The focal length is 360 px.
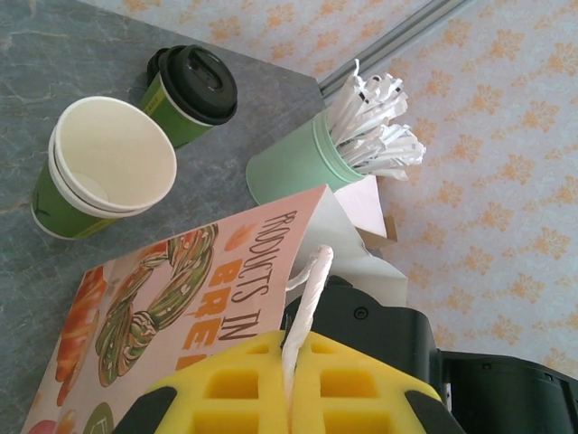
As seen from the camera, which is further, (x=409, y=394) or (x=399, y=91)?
(x=399, y=91)

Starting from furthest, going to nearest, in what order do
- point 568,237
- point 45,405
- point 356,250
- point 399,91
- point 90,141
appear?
point 568,237 > point 399,91 > point 90,141 > point 45,405 > point 356,250

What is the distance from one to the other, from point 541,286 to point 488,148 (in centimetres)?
26.9

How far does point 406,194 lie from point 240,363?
2.503 ft

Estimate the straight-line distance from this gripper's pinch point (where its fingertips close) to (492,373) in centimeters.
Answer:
15.1

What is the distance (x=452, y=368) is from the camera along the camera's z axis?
20.2 cm

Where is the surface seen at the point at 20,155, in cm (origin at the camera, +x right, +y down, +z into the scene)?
(-24.4, -5.8, 32.5)

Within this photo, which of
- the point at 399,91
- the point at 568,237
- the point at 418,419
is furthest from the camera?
the point at 568,237

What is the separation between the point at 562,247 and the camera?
2.017 ft

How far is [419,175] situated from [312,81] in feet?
1.03

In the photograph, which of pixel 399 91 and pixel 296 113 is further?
pixel 296 113

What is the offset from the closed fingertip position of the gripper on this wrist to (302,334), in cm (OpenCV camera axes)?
(0.3, -0.7, -1.1)

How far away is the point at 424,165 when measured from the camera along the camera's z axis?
0.75m

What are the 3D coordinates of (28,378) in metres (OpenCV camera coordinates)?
(-0.201, 0.126, 0.277)

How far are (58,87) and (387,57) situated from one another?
636mm

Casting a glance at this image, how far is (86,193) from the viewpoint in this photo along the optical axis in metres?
0.23

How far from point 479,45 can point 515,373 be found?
2.202 feet

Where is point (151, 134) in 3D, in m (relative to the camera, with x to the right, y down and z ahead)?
(-0.109, -0.068, 0.289)

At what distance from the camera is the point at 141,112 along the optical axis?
277 mm

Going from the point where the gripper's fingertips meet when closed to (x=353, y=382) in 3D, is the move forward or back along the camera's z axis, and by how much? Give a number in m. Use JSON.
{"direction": "back", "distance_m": 0.021}

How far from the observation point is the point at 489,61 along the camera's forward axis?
652 mm

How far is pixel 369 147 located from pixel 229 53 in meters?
0.35

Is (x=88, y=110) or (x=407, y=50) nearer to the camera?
(x=88, y=110)

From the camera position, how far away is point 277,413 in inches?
2.26

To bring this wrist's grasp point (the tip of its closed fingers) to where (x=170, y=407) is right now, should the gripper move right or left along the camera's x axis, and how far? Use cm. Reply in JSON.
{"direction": "left", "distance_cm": 2.0}

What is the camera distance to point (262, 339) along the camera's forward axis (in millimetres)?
84

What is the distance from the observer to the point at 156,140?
292 mm
